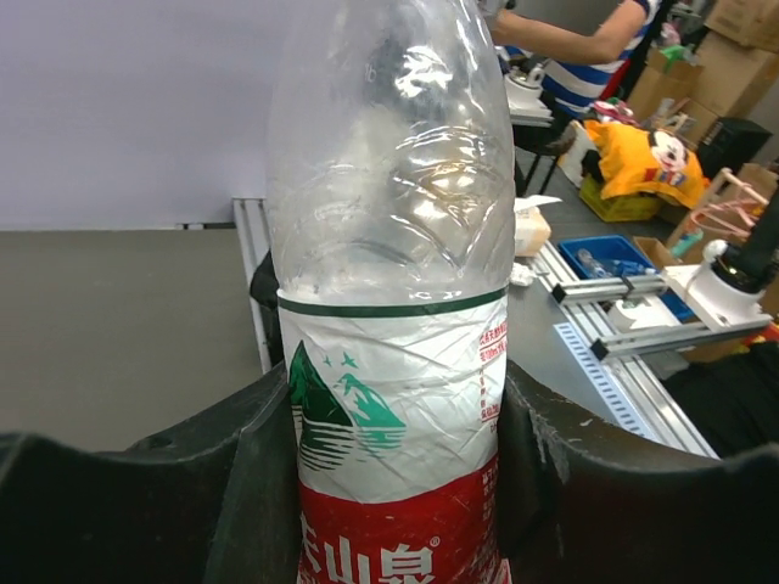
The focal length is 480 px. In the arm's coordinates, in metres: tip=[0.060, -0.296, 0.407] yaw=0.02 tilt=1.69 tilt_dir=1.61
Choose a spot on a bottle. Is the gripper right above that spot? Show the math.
Bottle: at (391, 146)
Where the gripper would land: (398, 354)
Offset right in the picture: about -0.015 m
Offset up in the picture: about -0.007 m (measured in the arm's xy plane; from this camera angle, the point appears above the landing spot)
Picture right, in the arm's axes = (cos(yaw), sin(yaw)) = (cos(0.02), sin(0.02)) = (1.000, 0.020)
Picture up, in the arm's axes = (-sin(yaw), cos(yaw)) = (-0.020, 1.000)
Move = offset right * picture right + offset up * picture up = -0.015 * (1.000, 0.020) + (-0.007) * (-0.020, 1.000) = (-0.015, -0.007) m
Goal = tip + move = (0.060, -0.296) + (-0.015, -0.007) = (0.045, -0.303) m
Distance to move = sqrt((-0.015)^2 + (-0.007)^2) = 0.017 m
Lined up (within 0.02 m)? 0.017 < 0.02, so yes
